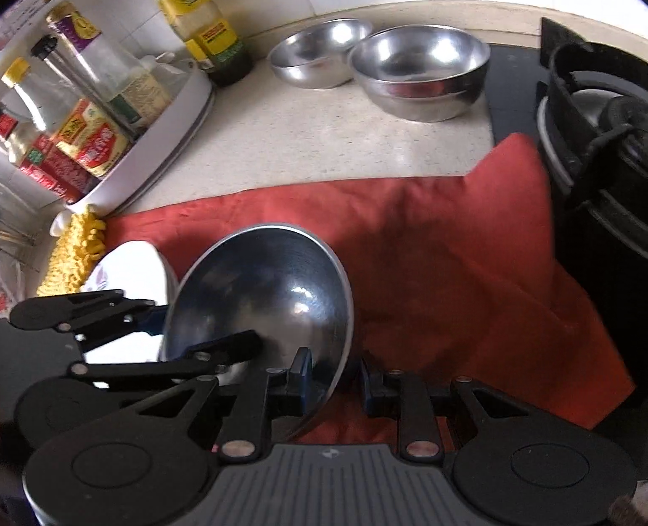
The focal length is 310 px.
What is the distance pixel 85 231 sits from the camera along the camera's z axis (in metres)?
0.310

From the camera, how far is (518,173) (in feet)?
0.463

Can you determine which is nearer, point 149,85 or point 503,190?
point 503,190

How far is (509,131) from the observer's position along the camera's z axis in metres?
0.195

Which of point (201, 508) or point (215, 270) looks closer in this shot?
point (201, 508)

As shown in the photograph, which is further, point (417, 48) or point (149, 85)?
point (149, 85)

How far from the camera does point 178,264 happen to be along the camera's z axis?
10.06 inches

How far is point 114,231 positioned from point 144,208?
0.056 m

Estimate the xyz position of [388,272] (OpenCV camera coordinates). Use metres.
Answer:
(0.038, 0.005, 0.182)

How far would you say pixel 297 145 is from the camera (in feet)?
0.881

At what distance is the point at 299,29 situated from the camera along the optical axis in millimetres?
349

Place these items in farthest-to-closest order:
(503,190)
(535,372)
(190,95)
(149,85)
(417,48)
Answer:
(190,95) → (149,85) → (417,48) → (503,190) → (535,372)

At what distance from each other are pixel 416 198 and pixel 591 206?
0.122 meters

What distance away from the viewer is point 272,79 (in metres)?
0.353

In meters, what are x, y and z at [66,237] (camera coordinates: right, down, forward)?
(-0.408, -0.049, 0.374)

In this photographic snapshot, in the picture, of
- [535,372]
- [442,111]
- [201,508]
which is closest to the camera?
[201,508]

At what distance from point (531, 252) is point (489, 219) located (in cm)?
3.8

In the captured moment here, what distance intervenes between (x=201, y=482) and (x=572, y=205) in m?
0.226

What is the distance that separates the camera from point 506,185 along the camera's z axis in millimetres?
149

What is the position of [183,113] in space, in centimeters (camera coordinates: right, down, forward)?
(-17.2, -18.6, 32.7)

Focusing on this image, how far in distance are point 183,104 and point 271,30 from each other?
6.97 inches

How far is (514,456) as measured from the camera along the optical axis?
46 mm

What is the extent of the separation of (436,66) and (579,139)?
138mm
